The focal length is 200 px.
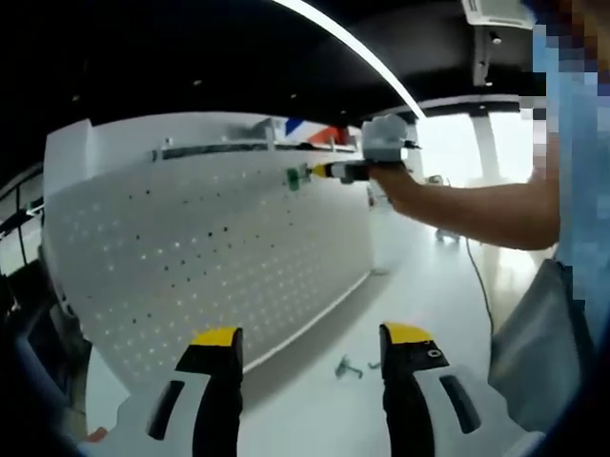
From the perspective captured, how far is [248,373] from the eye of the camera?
29.2 cm

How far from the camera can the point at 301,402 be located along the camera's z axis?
0.226 metres

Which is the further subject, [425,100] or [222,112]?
[425,100]

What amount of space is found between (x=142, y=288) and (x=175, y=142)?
2.725m

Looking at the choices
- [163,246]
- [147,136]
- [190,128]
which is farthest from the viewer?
[190,128]

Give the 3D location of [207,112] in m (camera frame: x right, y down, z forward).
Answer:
(-1.482, -1.766, 2.318)

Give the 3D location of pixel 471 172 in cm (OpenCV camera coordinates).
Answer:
(403.3, -149.7, 364.7)

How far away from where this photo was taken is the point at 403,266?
0.620m

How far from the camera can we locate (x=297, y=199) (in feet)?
1.268

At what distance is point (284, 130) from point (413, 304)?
3.141m

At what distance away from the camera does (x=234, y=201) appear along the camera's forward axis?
29.2 cm

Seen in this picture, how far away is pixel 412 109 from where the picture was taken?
3478mm

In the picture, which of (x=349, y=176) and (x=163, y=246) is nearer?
(x=163, y=246)

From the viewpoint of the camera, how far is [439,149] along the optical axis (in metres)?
4.055

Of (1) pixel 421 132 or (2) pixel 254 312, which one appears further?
(1) pixel 421 132

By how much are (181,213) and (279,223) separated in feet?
0.565

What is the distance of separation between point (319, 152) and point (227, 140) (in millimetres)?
2238

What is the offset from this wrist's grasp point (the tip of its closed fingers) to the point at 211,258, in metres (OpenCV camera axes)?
(-0.137, -0.014, 0.142)

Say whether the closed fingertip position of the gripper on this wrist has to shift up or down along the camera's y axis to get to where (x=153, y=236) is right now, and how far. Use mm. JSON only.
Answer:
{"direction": "up", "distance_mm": 46}

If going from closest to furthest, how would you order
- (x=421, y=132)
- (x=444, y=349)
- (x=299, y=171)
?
(x=444, y=349)
(x=299, y=171)
(x=421, y=132)

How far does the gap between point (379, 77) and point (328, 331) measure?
4.015 metres

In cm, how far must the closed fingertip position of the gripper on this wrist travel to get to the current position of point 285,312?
27.0

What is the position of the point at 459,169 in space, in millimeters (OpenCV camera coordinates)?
(3785, -1582, 3843)

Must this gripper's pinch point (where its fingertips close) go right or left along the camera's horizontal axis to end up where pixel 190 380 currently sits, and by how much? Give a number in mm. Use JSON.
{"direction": "left", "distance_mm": 41}

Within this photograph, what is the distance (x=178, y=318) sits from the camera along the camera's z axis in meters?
0.224

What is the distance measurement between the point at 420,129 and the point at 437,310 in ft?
18.153

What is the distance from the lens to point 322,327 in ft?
1.349
